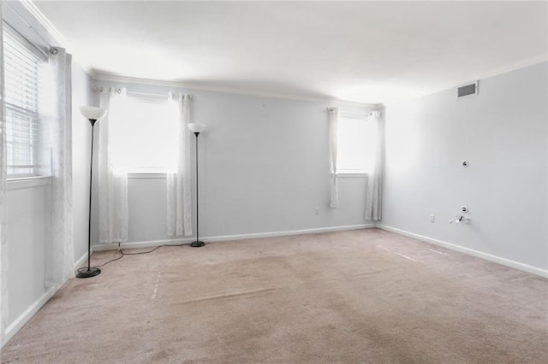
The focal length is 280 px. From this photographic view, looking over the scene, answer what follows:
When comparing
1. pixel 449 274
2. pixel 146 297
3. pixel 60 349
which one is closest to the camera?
pixel 60 349

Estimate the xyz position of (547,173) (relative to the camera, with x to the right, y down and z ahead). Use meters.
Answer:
(3.10, -0.09, 3.14)

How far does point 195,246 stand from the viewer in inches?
167

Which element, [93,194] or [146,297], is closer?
[146,297]

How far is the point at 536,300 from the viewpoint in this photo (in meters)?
2.60

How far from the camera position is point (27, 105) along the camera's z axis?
2.29 metres

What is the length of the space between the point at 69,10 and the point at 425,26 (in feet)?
10.1

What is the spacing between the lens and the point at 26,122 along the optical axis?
2281 mm

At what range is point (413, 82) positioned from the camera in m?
4.09

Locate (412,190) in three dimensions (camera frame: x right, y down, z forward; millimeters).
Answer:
(2460, 145, 4941)

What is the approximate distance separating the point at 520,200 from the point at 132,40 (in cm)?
480

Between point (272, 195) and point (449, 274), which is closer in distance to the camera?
point (449, 274)

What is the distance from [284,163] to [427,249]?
2.65 meters

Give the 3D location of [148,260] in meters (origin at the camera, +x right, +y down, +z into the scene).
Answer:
(-1.64, 1.02, 3.63)

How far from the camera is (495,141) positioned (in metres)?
3.64

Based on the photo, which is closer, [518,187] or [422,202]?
[518,187]

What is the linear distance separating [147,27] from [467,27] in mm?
2918

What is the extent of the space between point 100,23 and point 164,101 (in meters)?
1.77

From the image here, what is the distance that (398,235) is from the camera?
16.6 feet

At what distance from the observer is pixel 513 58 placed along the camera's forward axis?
320cm

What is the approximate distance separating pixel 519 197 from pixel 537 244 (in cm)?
57

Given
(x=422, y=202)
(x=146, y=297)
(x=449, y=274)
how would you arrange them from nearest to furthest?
(x=146, y=297) → (x=449, y=274) → (x=422, y=202)

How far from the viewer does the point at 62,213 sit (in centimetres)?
255
